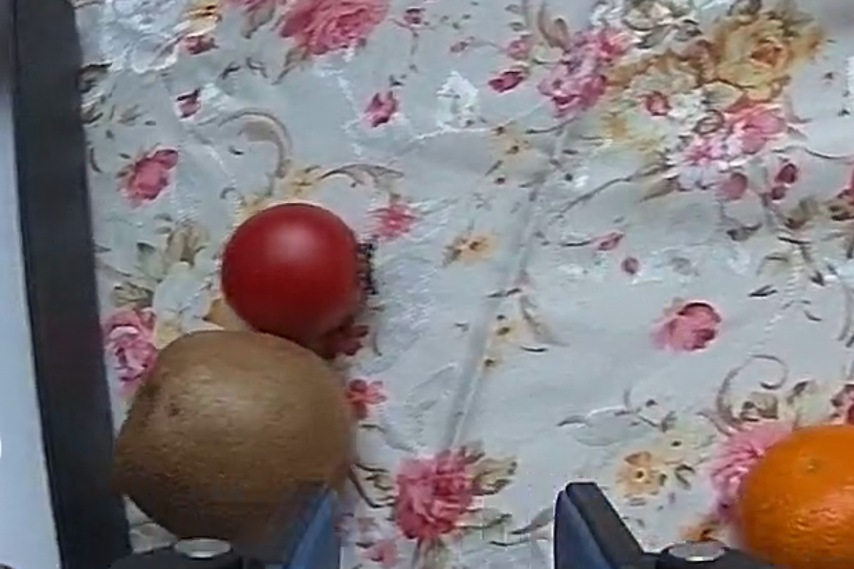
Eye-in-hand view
If the kiwi were stacked directly on top of the mandarin at pixel (x=825, y=506), which way would the kiwi have to shift sideways in the image: left or right?
Answer:
right
A person stands across from the camera looking straight at it. To that person, is the mandarin at pixel (x=825, y=506) on the right or left side of the red tomato at pixel (x=291, y=268)?
Answer:
left
To tow the red tomato at pixel (x=291, y=268) toward the nearer side edge of the picture, do you pull it right?
Answer:
no
In a Cartesian frame with y pointing up over the image, would subtracting the y of the red tomato at pixel (x=291, y=268) from the y of the kiwi give a positive or negative number?
Answer:
negative
